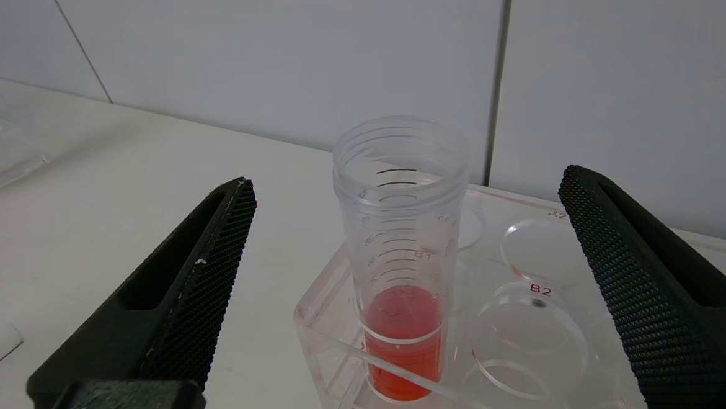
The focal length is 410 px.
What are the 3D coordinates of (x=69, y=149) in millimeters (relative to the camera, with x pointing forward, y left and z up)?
(365, 261, 49)

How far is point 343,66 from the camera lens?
270 millimetres

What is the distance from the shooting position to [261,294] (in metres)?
0.217

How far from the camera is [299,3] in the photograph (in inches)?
10.11

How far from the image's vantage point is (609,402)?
0.148 meters

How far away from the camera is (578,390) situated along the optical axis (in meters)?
0.153

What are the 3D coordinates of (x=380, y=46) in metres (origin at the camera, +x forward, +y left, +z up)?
(0.249, -0.011, 0.097)

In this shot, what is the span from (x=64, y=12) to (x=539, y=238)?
44.8 centimetres

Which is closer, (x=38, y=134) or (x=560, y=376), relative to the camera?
(x=560, y=376)

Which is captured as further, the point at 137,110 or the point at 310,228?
the point at 137,110

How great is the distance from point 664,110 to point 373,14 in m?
0.165

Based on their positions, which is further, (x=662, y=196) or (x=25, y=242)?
(x=25, y=242)

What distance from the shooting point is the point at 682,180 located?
8.36 inches

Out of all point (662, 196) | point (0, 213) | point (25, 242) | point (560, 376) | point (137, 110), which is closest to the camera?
point (560, 376)

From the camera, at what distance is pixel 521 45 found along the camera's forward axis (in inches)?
8.25

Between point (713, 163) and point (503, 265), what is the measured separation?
4.78 inches

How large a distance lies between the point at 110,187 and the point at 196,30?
0.450 feet

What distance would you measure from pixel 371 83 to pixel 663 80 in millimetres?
162

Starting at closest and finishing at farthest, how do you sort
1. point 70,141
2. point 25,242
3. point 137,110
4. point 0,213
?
point 25,242
point 0,213
point 70,141
point 137,110

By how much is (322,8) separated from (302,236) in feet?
0.466

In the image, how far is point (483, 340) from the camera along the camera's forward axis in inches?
6.80

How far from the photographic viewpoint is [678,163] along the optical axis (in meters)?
0.209

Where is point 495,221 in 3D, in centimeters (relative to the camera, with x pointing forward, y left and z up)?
(23.5, -7.8, -1.0)
